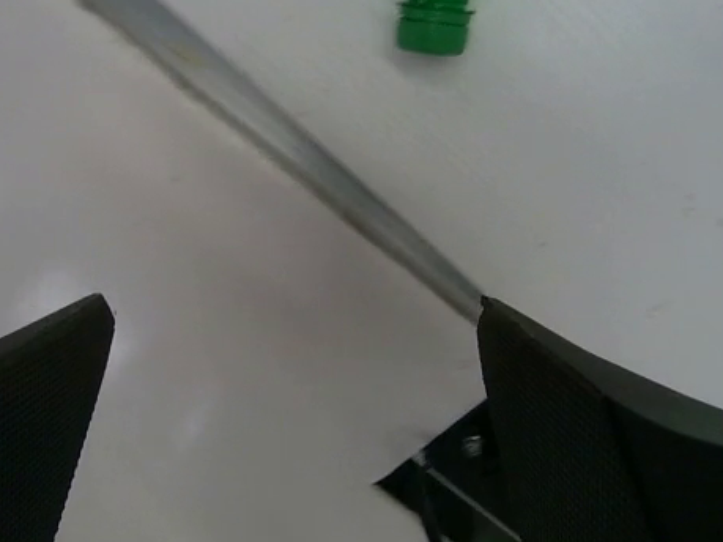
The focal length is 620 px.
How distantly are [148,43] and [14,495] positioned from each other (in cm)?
26.3

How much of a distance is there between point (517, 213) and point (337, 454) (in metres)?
0.192

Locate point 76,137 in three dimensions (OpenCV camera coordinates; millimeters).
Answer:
(-161, -75, 334)

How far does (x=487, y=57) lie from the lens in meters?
0.285

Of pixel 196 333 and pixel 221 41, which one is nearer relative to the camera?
pixel 221 41

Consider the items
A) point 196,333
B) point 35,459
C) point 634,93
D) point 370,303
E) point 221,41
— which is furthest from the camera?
point 196,333

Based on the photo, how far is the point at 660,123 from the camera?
0.934ft

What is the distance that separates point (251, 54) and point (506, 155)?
0.446ft

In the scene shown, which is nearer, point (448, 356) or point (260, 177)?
point (260, 177)

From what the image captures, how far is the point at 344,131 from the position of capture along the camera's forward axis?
0.311 m

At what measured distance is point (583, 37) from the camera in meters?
0.274

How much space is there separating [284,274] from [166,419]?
14.7cm

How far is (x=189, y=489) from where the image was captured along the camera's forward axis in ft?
1.431

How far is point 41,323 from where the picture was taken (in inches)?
4.77

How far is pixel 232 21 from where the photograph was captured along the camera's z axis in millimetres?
297

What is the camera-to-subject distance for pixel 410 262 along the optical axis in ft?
1.098

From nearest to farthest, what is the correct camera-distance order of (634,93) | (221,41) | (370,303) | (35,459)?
(35,459) → (634,93) → (221,41) → (370,303)

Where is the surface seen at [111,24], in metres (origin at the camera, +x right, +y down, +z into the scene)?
(-0.130, -0.128, 0.305)

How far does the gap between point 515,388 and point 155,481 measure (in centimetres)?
38.4

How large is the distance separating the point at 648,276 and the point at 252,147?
0.691 feet

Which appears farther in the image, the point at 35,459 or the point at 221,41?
the point at 221,41

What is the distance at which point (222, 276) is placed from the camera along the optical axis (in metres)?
0.356

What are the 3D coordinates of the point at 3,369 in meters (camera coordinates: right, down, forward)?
(-0.058, 0.016, 0.097)
